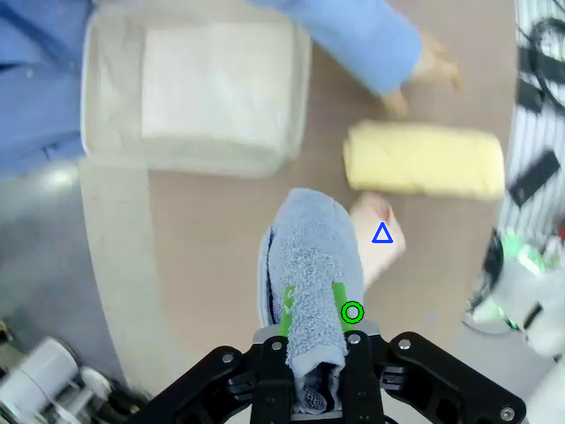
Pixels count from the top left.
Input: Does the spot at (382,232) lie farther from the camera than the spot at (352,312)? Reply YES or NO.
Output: YES
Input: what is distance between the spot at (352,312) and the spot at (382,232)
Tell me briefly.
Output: distance from the spot at (352,312) to the spot at (382,232) is roughly 29.0 cm
